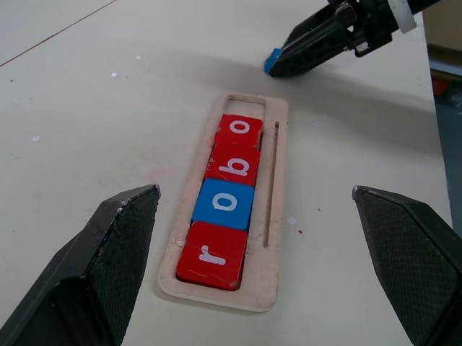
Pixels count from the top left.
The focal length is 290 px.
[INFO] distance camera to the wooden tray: 132 millimeters
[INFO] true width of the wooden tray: 59 millimeters
